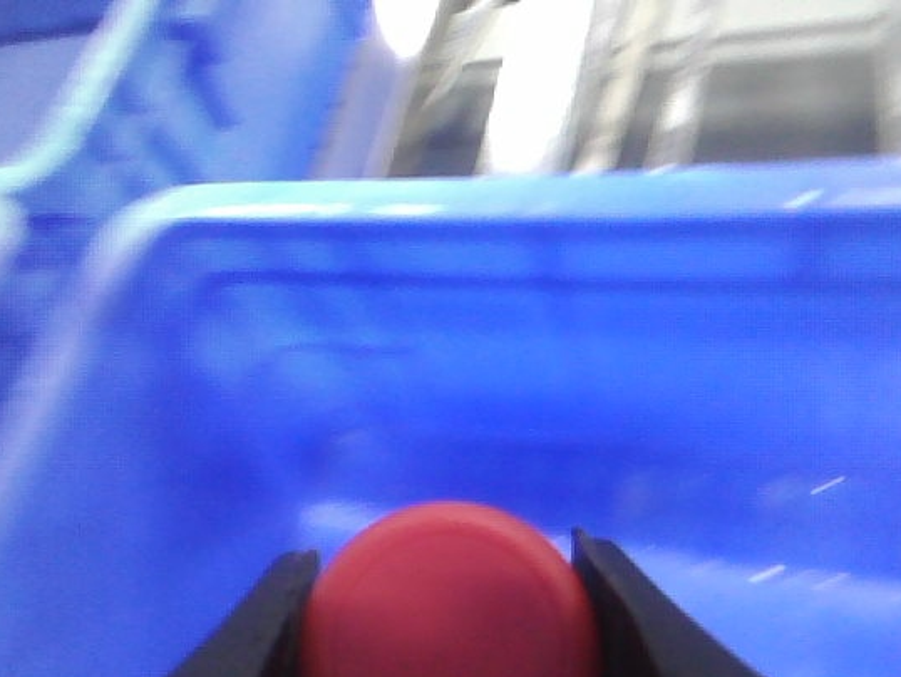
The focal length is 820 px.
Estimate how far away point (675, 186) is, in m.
0.207
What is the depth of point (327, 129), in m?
0.482
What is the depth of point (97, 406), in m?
0.251
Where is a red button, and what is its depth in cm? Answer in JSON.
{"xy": [453, 644], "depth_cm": 9.6}
